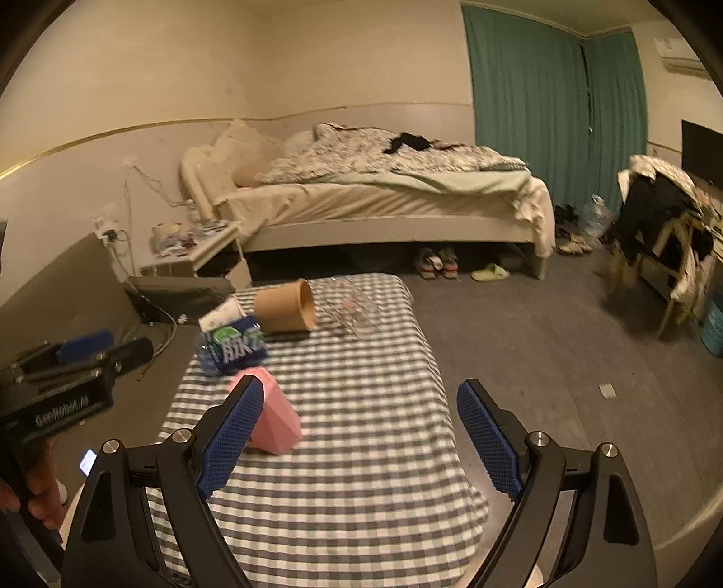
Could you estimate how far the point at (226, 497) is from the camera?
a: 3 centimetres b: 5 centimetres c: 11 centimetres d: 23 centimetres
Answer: d
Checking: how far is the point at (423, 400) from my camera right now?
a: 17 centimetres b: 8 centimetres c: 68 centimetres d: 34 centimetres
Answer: d
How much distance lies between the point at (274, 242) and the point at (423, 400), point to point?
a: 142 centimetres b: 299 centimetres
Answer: a
